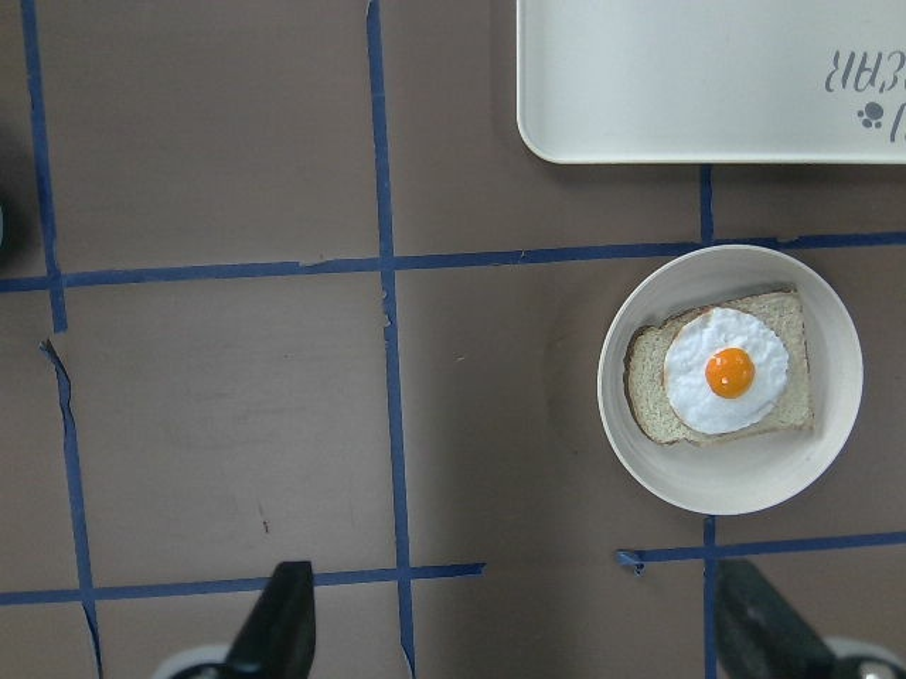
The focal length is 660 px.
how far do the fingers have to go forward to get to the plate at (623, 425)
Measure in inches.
Roughly 12.8 in.
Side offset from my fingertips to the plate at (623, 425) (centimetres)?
Should be 10.8 cm right.
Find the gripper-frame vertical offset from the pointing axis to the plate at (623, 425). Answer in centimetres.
Go 4.1 cm down.
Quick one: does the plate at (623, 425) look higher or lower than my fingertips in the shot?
In the shot, the plate at (623, 425) appears higher than the fingertips.
